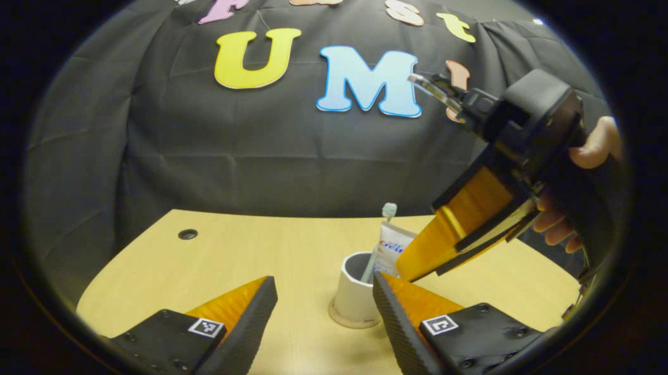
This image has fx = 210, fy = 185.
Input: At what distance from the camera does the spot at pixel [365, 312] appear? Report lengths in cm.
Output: approximately 26.2 centimetres
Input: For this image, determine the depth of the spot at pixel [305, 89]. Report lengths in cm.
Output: approximately 64.7 centimetres
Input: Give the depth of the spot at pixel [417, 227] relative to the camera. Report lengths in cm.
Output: approximately 65.3 centimetres
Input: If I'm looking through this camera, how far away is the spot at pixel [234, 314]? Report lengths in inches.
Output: approximately 3.0 inches
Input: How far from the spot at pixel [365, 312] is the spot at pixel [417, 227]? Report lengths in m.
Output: approximately 0.465 metres
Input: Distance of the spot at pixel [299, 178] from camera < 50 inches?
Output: yes
